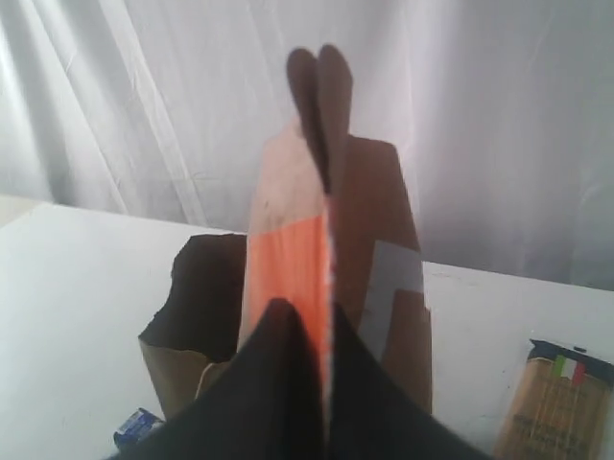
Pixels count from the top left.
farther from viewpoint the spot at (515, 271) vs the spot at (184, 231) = spot at (184, 231)
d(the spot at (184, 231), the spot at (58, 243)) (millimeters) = 297
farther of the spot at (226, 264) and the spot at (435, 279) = spot at (435, 279)
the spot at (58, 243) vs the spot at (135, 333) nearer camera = spot at (135, 333)
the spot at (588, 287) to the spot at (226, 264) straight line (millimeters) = 642
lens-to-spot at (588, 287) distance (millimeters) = 786
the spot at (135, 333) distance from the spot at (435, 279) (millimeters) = 493
